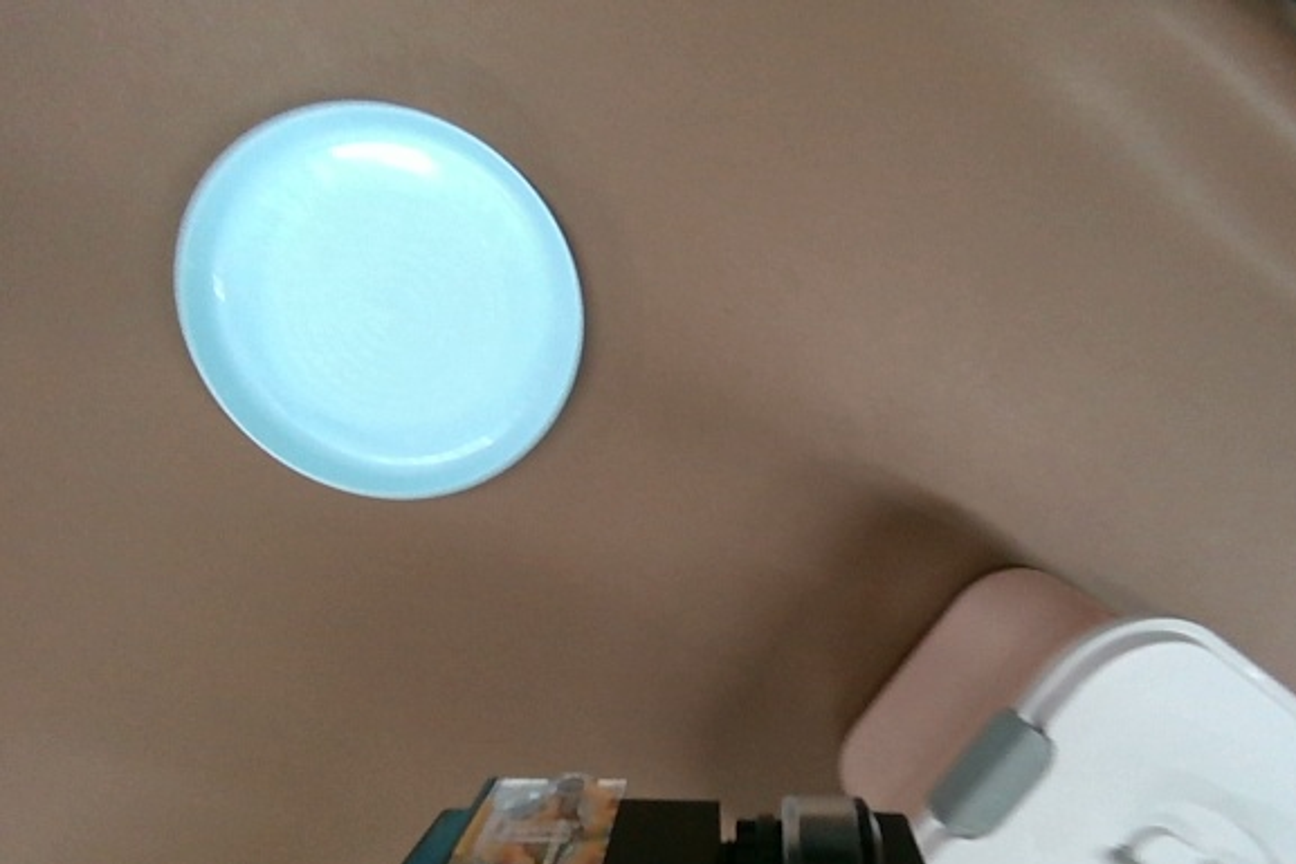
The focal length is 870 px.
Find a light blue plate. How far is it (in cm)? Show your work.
Pixel: (376, 281)
Edges: (246, 432), (511, 167)
Apparent size = √((511 - 246)² + (432 - 167)²) = 375 px
True size ≈ 18.4 cm
Distance = focal length · true size / apparent size = 870 · 18.4 / 375 = 42.7 cm
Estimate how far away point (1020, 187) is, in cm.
47.8
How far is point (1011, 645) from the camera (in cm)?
47.1
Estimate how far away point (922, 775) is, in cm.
46.8
